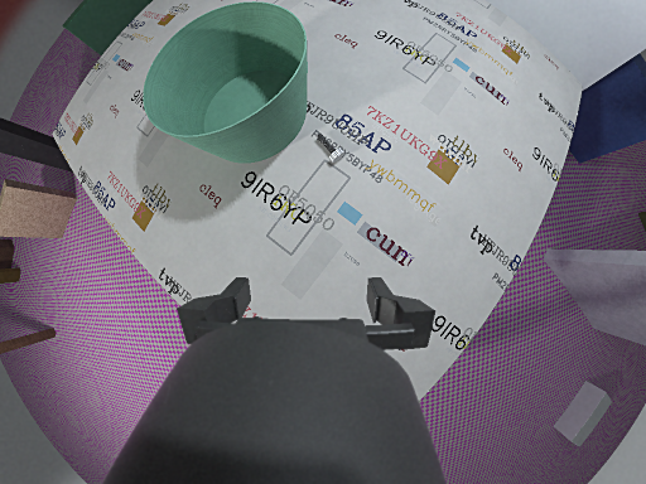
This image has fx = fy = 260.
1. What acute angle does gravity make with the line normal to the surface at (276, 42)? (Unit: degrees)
84
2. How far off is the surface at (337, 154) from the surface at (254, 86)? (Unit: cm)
20.8
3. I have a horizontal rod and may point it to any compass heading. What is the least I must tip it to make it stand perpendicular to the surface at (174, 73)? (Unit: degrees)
6
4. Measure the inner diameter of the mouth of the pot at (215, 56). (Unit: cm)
21.8
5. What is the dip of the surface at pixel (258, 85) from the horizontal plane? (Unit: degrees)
0
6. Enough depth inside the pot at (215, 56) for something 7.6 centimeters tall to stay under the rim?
yes
